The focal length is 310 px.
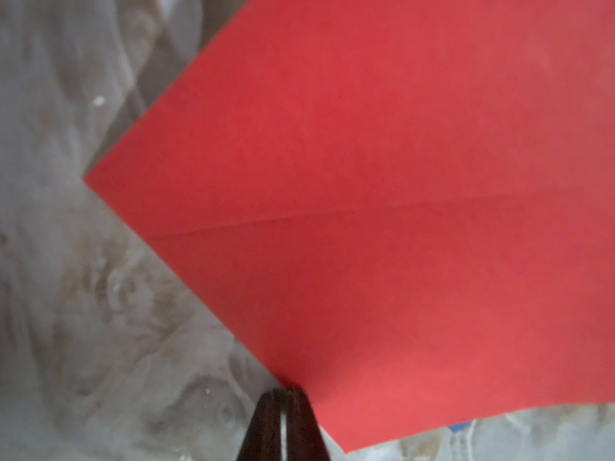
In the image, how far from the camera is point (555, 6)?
6.2cm

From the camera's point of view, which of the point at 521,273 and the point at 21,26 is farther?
the point at 521,273

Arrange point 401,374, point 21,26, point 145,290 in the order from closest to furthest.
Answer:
point 21,26
point 145,290
point 401,374

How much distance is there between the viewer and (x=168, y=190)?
0.065m

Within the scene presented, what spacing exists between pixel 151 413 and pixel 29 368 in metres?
0.033

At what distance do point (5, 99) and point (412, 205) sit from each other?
0.086m

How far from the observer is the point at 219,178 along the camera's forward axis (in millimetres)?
66

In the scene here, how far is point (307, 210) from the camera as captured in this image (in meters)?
0.071

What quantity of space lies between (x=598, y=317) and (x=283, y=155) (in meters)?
0.098

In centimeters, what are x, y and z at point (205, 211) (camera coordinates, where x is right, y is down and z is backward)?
(-2.3, -0.4, -6.8)

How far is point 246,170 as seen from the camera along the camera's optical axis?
6.6 cm

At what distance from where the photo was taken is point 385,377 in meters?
0.095

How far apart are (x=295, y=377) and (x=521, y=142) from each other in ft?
0.256

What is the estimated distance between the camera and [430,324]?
0.089m

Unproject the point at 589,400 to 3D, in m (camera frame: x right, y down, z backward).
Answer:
(0.094, 0.053, -0.112)

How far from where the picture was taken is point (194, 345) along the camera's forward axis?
8.1cm

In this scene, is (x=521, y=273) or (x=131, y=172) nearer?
(x=131, y=172)

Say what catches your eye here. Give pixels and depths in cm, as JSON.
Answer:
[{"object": "red envelope", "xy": [423, 180], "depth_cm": 7.2}]
